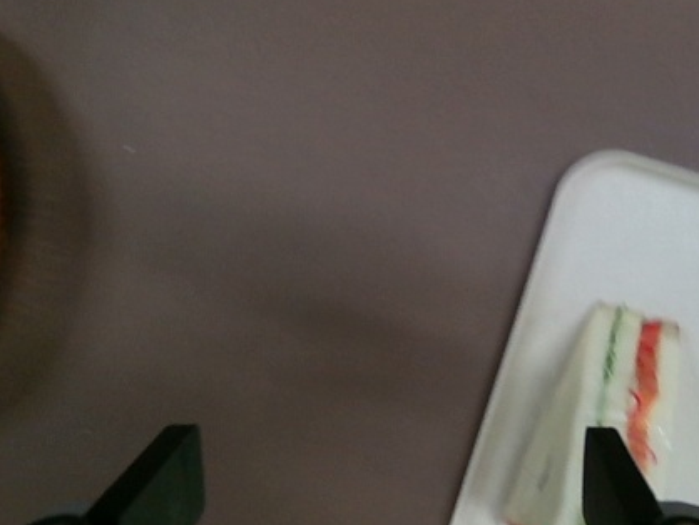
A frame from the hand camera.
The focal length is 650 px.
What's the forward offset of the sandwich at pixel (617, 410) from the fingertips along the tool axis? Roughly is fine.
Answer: ~15 cm
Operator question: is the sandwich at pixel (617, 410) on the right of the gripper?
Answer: yes
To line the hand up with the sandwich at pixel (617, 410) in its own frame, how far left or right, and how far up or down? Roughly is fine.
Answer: right by 10 cm, then down by 7 cm
